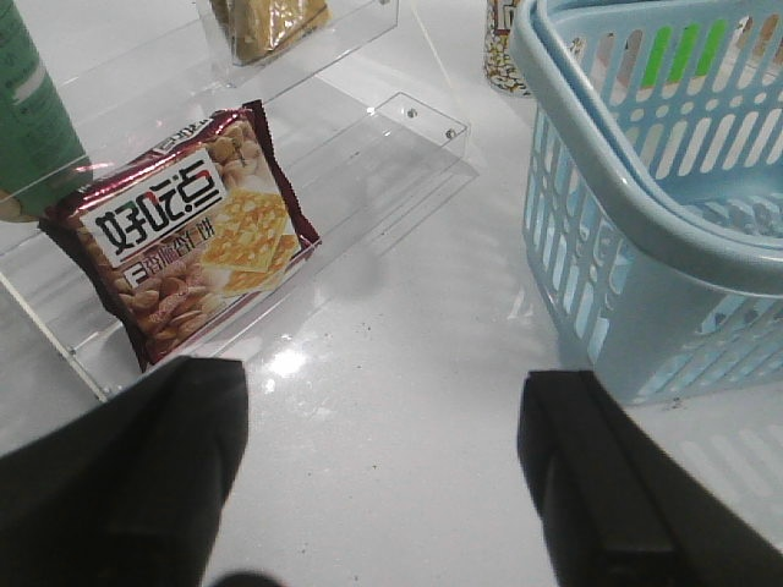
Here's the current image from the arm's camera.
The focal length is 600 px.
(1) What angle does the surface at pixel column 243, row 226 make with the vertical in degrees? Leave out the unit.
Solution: 15
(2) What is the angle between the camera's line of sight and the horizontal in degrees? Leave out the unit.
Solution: 53
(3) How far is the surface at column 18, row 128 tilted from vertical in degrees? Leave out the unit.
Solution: 2
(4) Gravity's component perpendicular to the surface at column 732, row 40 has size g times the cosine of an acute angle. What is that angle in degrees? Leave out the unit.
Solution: 85
